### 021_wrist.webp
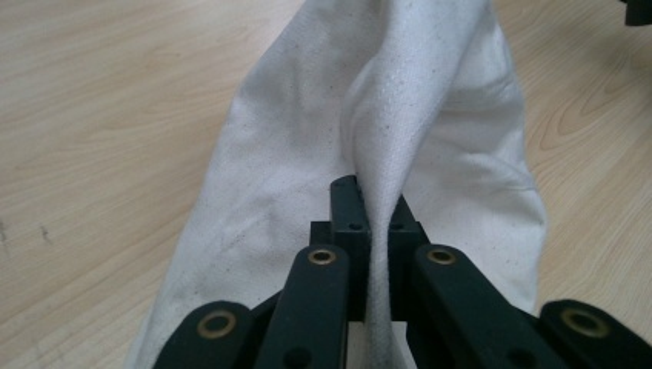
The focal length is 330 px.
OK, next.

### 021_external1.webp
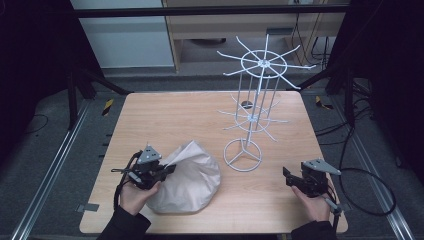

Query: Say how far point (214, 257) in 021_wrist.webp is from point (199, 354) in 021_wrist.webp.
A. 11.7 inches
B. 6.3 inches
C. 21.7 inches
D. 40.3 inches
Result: B
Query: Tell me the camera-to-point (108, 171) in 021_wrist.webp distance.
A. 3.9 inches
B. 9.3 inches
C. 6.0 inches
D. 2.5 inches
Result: B
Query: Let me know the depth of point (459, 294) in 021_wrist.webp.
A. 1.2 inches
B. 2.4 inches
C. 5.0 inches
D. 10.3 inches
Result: B
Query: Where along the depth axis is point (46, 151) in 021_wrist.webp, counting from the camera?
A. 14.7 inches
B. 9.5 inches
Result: B
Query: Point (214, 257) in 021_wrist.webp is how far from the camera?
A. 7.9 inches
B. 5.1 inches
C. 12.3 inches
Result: A
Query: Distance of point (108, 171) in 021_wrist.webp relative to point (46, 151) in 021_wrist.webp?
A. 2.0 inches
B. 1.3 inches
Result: A
